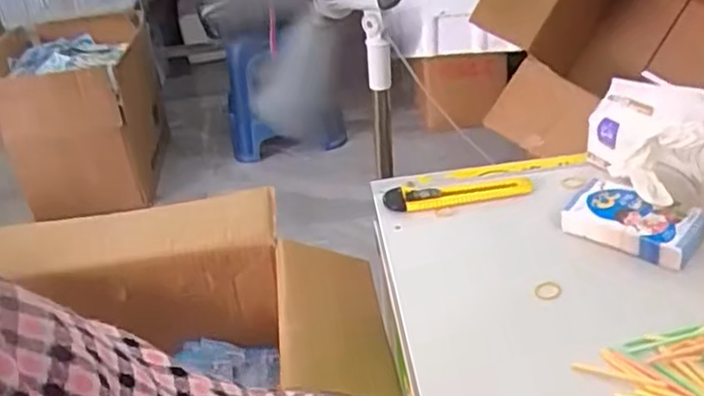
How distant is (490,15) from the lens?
1115mm

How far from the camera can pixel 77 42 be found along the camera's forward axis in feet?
6.248

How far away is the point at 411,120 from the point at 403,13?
484mm

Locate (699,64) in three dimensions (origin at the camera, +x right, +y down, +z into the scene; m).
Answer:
(0.617, -0.236, 1.205)

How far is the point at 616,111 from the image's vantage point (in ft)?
2.170

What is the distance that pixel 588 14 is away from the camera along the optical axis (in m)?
1.259

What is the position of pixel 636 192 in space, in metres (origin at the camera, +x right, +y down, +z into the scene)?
(0.257, -0.005, 0.613)

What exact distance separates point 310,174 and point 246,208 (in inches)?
44.89

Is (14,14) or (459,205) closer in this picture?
(459,205)

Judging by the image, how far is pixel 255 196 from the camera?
2.963 feet

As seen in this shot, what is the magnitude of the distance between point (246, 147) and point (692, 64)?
1.264 meters

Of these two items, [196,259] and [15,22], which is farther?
[15,22]

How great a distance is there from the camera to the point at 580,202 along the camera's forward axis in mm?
613

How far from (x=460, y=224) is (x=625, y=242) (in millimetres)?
146

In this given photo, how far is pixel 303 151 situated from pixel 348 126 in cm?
19.2

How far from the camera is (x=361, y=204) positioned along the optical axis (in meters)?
1.805

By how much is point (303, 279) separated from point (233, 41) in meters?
1.135

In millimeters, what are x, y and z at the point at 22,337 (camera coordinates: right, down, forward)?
(-103, 44, 213)

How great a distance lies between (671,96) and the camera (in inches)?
24.38

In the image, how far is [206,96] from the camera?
2434 mm

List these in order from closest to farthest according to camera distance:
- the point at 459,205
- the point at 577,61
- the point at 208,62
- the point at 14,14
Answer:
1. the point at 459,205
2. the point at 577,61
3. the point at 14,14
4. the point at 208,62

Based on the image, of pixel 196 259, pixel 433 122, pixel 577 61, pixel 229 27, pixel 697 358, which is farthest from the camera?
pixel 433 122
